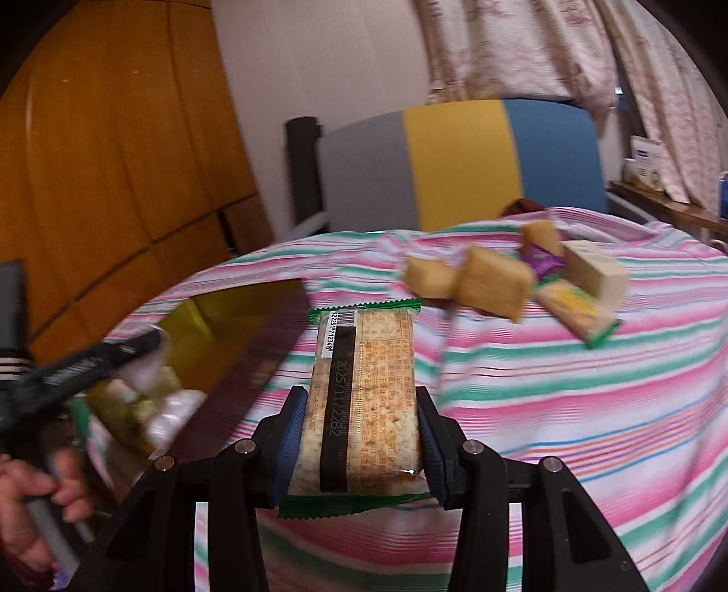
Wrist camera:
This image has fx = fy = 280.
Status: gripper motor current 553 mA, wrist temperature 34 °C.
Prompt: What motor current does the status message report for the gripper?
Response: The gripper motor current is 553 mA.

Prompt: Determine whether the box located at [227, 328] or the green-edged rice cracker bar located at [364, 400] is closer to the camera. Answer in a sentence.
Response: Depth-wise, of the box located at [227, 328] and the green-edged rice cracker bar located at [364, 400], the nearer is the green-edged rice cracker bar.

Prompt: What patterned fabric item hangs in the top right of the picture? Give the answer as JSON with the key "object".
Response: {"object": "curtain"}

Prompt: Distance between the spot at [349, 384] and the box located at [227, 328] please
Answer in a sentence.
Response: Going straight from the spot at [349, 384] to the box located at [227, 328] covers 347 mm.

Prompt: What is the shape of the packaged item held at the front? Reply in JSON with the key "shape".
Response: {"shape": "rectangular"}

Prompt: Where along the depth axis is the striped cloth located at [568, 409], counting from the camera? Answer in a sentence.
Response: The depth at the striped cloth located at [568, 409] is 149 mm.

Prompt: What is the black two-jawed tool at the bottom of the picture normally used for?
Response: Gripping and picking up objects

